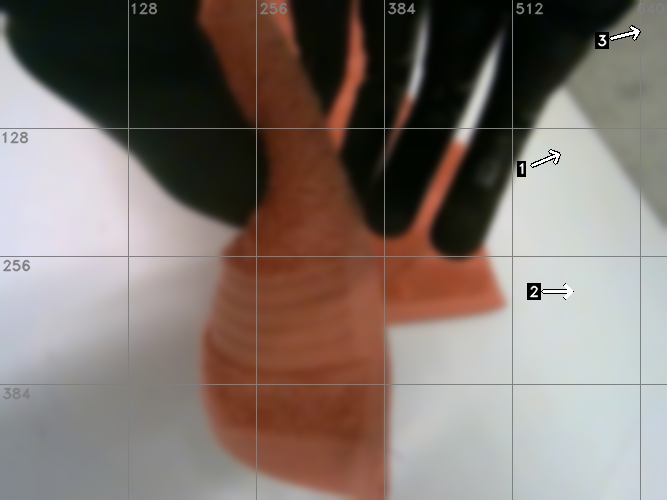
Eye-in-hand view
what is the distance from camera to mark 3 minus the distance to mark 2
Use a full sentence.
The depth offset of mark 3 relative to mark 2 is 10.9 cm.
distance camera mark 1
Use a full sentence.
The image puts mark 1 at a depth of 60.4 cm.
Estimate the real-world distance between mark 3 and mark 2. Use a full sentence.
A straight line from mark 3 to mark 2 would be 41.3 cm long.
